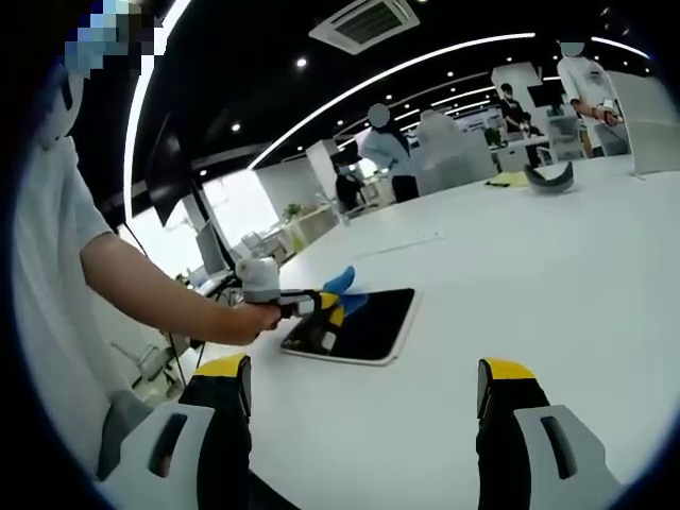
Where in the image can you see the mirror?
[367, 324]

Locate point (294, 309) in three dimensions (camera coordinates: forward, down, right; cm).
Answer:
(38.0, 8.6, -10.6)

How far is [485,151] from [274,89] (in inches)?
137.36

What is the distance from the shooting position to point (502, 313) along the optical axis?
232mm

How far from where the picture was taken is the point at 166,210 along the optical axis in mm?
832

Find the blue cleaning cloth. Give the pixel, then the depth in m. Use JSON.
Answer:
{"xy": [342, 285], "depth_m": 0.448}

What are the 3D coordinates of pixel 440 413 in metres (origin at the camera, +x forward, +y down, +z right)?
(0.163, 0.143, 0.080)

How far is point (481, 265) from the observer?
0.35m

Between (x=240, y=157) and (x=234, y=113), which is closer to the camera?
(x=234, y=113)

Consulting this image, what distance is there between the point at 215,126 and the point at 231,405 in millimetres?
4253

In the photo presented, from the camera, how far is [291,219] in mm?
4521

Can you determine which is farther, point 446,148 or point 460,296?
point 446,148

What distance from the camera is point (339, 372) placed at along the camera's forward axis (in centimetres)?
27.3

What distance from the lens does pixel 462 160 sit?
3.221ft

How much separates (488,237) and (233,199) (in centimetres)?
558.0

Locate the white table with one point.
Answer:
[553,266]

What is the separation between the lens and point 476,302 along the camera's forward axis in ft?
0.91

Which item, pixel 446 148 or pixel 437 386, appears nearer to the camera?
pixel 437 386

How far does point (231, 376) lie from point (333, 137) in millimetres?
6512

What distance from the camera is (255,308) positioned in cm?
33.6
